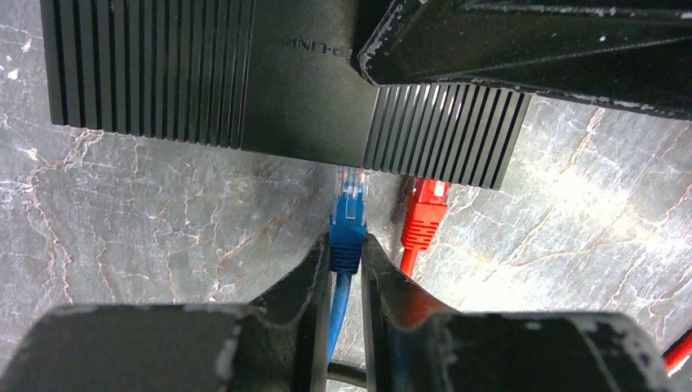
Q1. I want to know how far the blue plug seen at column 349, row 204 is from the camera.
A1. 13 cm

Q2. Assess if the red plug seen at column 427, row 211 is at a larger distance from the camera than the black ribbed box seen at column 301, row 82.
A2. Yes

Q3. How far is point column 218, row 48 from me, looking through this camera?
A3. 10 cm

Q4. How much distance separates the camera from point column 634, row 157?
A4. 16 cm

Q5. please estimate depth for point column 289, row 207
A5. 14 cm

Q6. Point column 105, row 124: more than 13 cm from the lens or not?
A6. No

